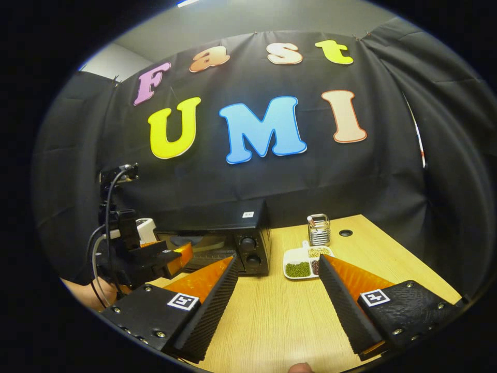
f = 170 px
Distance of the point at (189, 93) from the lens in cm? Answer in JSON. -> {"answer_cm": 69.4}
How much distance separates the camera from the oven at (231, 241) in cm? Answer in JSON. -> {"answer_cm": 40.3}
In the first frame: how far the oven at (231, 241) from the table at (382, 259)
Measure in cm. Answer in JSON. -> {"answer_cm": 44.6}
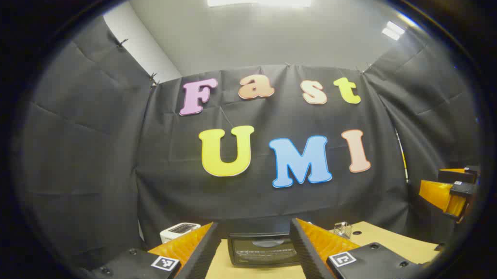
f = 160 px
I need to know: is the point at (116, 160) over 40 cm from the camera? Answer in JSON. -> {"answer": true}
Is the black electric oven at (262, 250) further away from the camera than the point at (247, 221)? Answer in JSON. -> {"answer": false}
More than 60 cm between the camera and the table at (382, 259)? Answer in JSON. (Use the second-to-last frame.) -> {"answer": false}
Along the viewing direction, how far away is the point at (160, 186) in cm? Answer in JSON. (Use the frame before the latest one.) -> {"answer_cm": 77.4}
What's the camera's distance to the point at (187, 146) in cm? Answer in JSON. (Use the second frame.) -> {"answer_cm": 96.9}
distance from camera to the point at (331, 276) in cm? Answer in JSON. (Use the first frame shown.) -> {"answer_cm": 9.4}
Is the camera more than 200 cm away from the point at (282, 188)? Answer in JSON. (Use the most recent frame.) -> {"answer": false}
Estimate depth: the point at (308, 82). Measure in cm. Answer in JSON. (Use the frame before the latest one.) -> {"answer_cm": 59.8}
